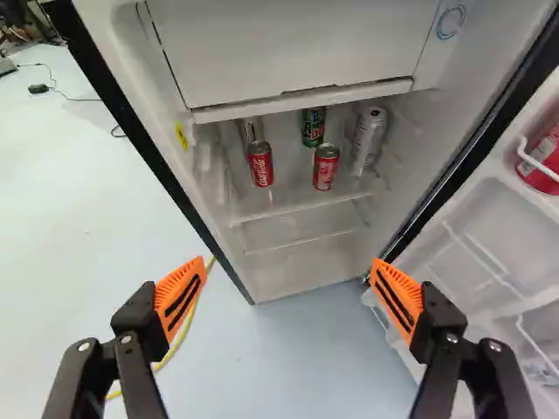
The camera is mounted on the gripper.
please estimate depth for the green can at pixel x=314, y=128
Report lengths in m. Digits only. 0.581
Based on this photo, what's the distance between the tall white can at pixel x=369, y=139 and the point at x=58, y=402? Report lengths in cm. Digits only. 53.5
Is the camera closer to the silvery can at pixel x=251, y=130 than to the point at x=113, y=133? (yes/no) Yes
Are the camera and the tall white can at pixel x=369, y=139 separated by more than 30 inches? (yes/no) No
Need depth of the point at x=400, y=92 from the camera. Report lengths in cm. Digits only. 33.3
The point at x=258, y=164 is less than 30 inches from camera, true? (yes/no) Yes
